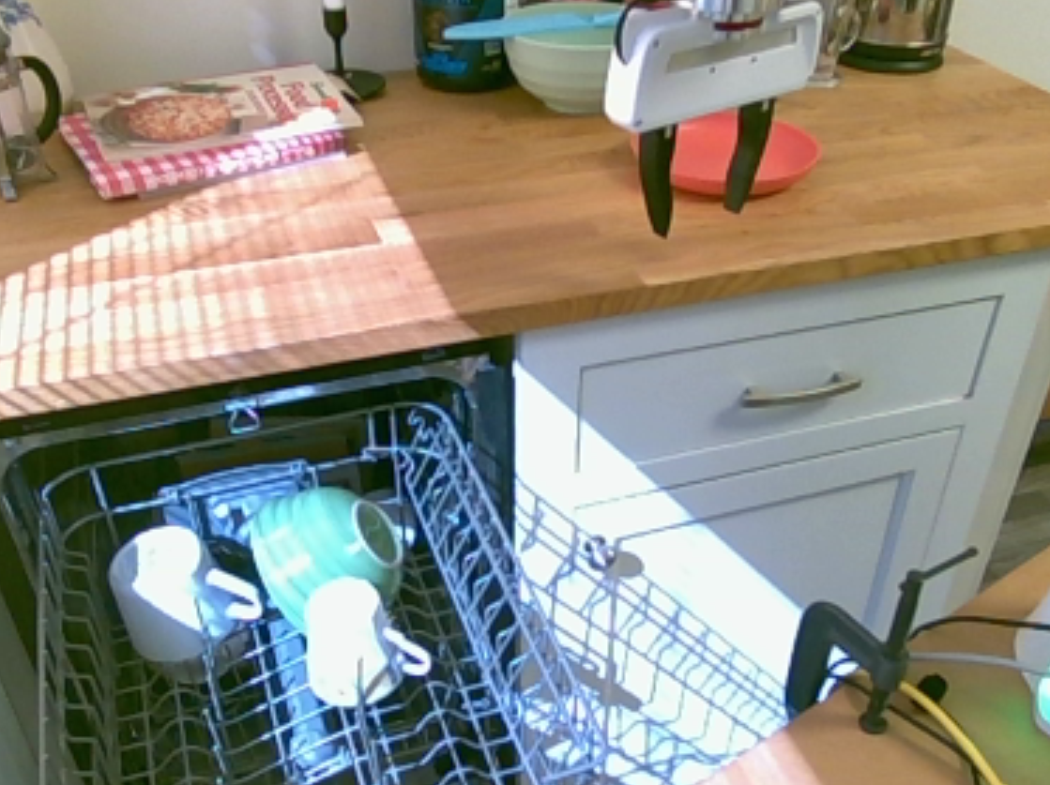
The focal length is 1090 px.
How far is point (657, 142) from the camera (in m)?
0.829
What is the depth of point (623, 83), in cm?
78.6
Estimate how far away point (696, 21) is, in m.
0.785
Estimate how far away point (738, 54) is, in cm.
82.7
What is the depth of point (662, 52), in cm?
77.7
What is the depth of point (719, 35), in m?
0.796
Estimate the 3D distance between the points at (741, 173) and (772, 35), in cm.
11.3
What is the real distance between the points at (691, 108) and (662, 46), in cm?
6.1
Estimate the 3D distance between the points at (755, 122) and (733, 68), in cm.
6.6
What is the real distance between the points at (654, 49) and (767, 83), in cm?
13.2
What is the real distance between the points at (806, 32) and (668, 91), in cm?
14.3
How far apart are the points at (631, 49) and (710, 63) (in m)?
0.076
